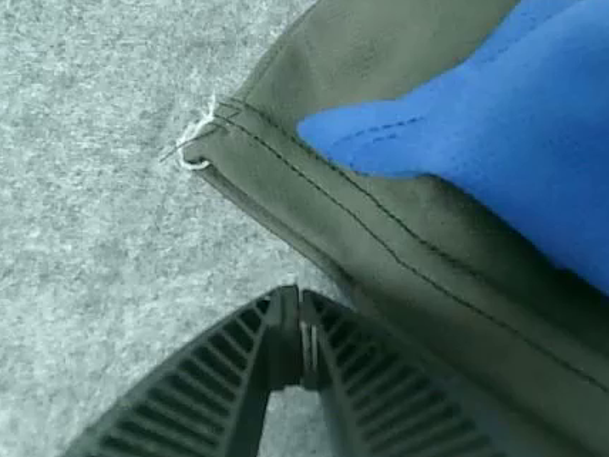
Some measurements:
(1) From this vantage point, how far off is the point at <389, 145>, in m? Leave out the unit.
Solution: 0.117
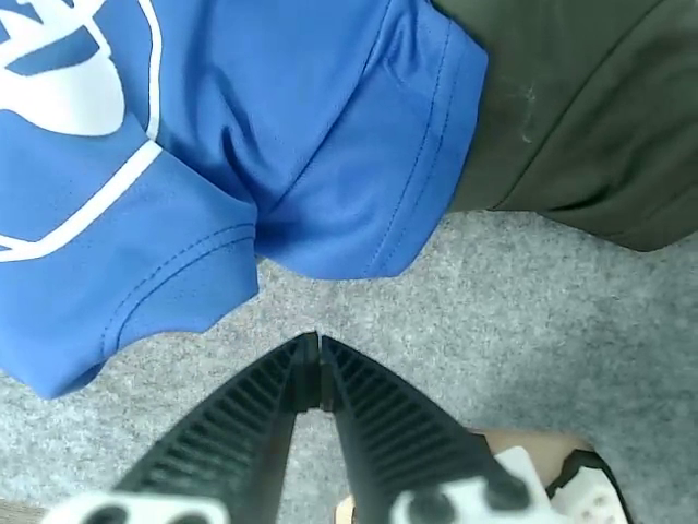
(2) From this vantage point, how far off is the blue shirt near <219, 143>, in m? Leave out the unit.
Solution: 0.169
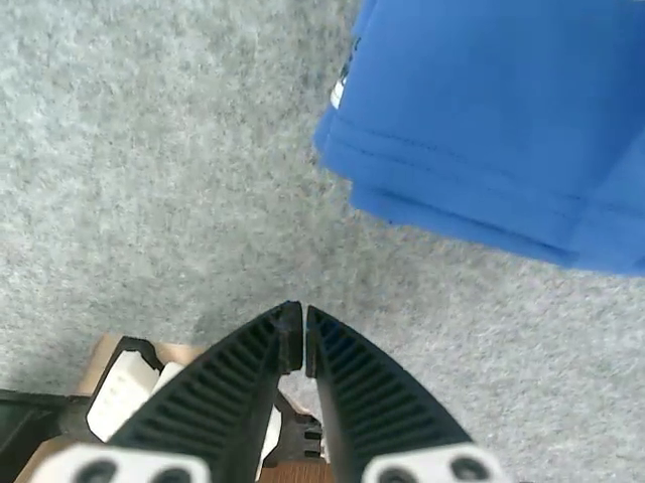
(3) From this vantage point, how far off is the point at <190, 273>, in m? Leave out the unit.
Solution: 0.221
